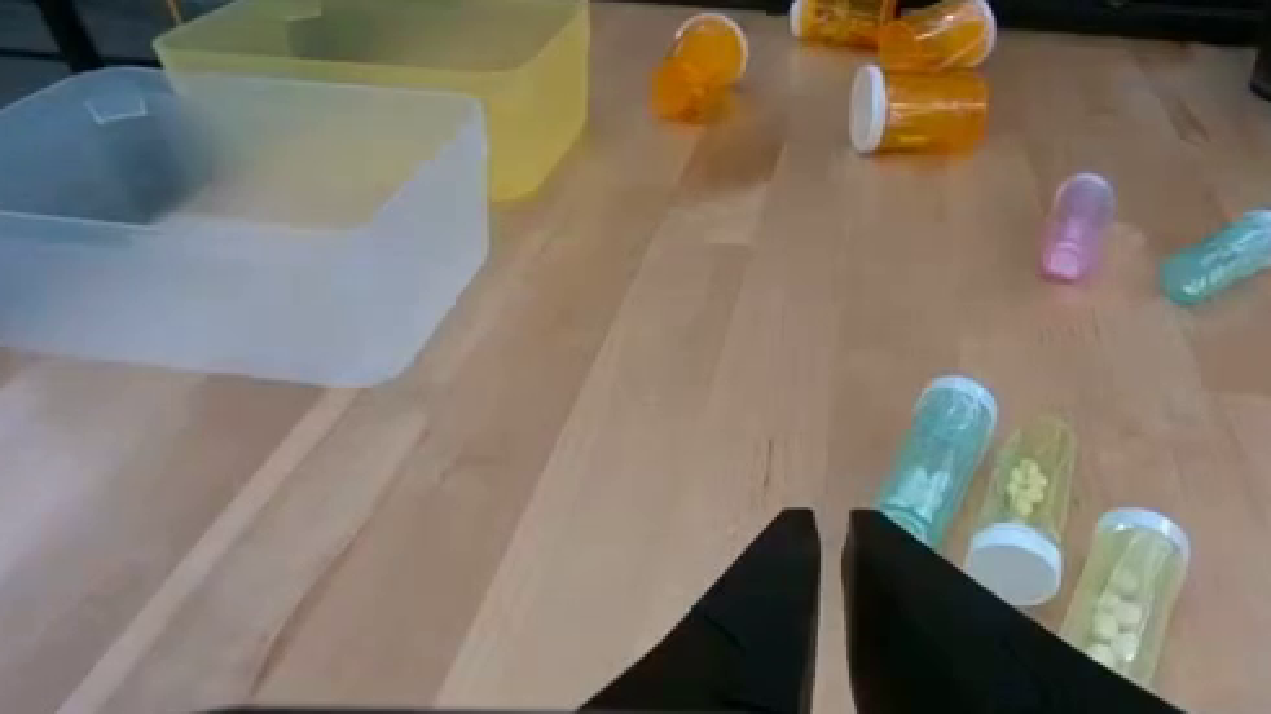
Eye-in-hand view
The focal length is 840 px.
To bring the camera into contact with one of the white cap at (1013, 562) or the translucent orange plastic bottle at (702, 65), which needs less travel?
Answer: the white cap
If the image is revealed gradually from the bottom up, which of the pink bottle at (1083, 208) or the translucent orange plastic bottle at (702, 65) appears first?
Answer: the pink bottle
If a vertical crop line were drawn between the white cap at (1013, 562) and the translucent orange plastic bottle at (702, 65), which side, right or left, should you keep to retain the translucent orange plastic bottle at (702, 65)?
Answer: left
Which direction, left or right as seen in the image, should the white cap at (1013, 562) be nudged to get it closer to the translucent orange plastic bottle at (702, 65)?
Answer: left
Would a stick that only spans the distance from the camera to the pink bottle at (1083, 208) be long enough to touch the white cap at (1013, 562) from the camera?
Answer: yes
